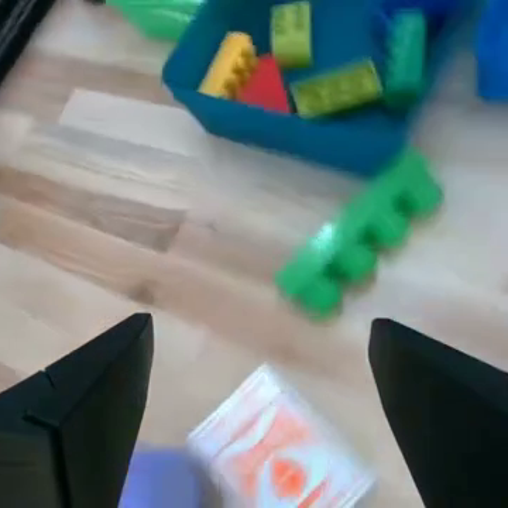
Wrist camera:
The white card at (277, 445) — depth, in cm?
27.0 cm

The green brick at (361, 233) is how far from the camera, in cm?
29.6 cm

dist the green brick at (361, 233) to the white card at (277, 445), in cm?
14.1 cm

